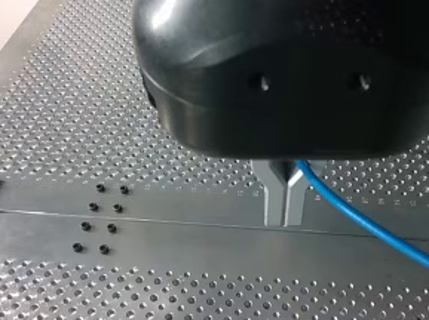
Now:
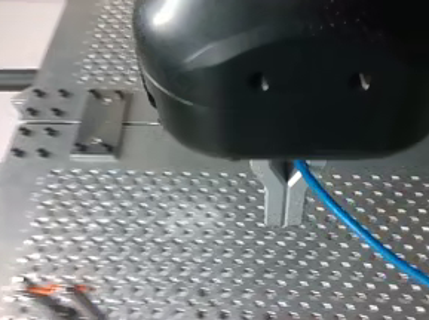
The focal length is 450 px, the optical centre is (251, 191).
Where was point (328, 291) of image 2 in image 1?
out of view
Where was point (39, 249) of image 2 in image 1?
out of view
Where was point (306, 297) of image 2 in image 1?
out of view
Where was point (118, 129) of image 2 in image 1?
out of view
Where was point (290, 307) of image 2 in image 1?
out of view
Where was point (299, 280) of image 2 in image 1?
out of view
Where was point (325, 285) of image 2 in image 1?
out of view
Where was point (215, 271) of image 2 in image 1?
out of view
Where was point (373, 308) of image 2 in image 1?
out of view
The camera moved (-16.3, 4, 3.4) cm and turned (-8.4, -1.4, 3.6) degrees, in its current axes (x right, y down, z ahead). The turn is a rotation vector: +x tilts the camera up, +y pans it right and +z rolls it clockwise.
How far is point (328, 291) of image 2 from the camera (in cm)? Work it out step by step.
Match in image 1: out of view, so can't triangulate
Estimated depth ≈ 40.6 cm
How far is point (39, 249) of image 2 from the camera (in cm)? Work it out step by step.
Match in image 1: out of view, so can't triangulate
Estimated depth ≈ 43.9 cm
